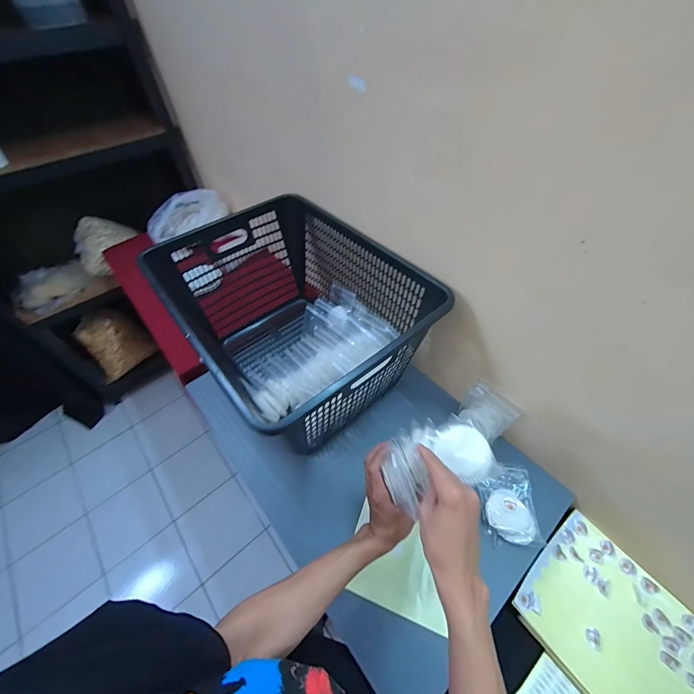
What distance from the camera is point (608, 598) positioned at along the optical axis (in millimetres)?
578

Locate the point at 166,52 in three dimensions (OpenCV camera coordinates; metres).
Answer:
(-0.615, -1.004, 1.068)

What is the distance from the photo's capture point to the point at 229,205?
1212mm

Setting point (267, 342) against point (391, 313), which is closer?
point (391, 313)

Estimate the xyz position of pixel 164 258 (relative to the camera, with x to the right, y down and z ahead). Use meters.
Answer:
(-0.411, -0.200, 0.707)

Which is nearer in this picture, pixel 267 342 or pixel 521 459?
pixel 521 459

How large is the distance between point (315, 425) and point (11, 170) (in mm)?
1410

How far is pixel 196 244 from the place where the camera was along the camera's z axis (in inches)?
29.37

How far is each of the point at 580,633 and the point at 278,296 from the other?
999 millimetres

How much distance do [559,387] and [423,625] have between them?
1.635 ft

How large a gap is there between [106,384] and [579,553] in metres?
2.167

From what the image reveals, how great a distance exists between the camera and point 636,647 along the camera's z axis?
54.3 centimetres

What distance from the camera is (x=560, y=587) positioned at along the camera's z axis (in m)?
0.588

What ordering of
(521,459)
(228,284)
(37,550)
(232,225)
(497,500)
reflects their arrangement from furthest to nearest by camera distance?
(37,550), (228,284), (232,225), (521,459), (497,500)

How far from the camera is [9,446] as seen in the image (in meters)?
1.707

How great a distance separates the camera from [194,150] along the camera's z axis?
48.52 inches

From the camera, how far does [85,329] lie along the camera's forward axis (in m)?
1.549

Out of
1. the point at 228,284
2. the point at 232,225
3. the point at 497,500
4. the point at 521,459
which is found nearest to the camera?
the point at 497,500

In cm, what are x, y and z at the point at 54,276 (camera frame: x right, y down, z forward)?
(-130.2, -31.5, 139.3)

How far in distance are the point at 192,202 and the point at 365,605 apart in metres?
1.400

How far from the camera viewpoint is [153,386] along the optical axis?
6.156 feet

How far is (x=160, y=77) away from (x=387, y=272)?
118.1cm

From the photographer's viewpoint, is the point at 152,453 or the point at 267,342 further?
the point at 152,453
